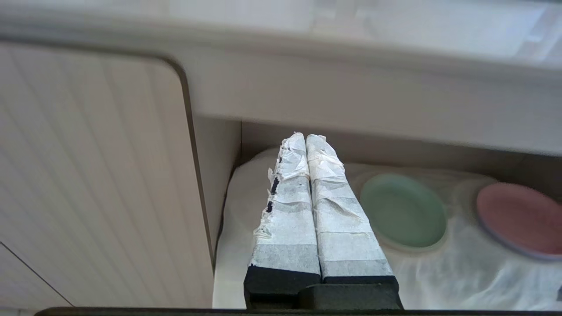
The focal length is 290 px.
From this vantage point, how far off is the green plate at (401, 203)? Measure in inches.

26.7 inches

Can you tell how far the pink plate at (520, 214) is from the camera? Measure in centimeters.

67.0 centimeters

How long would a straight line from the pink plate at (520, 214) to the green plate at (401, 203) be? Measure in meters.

0.278 meters

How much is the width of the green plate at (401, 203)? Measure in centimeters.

19.5 centimeters

